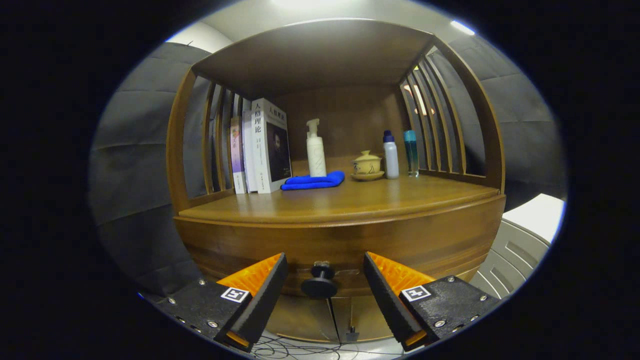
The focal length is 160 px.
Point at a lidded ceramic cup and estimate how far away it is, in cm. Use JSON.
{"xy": [367, 166], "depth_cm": 37.3}
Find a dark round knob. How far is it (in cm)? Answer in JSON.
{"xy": [320, 284], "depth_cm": 12.6}
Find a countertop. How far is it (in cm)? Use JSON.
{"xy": [340, 202], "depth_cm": 21.4}
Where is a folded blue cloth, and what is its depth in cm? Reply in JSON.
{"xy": [313, 181], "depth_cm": 35.9}
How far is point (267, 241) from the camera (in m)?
0.17
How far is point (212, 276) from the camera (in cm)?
19.4
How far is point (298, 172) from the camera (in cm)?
51.6
